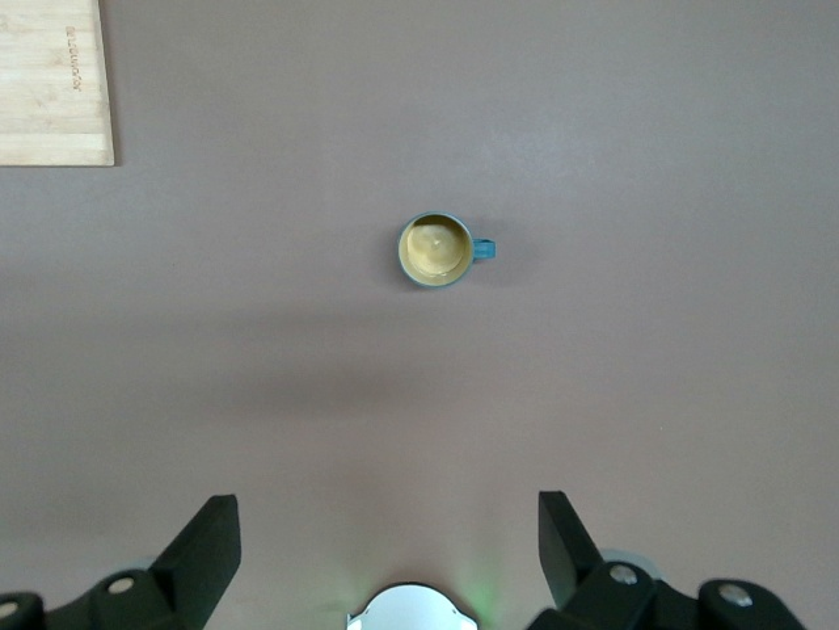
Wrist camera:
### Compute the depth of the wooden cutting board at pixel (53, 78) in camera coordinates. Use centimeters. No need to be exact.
Maybe 60 centimeters.

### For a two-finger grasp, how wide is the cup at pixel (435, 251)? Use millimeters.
90 millimeters wide.

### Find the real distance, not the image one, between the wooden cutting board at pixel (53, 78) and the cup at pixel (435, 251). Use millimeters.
Estimated: 501 millimeters.

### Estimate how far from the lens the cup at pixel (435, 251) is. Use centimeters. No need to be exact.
I'd estimate 62 centimeters.

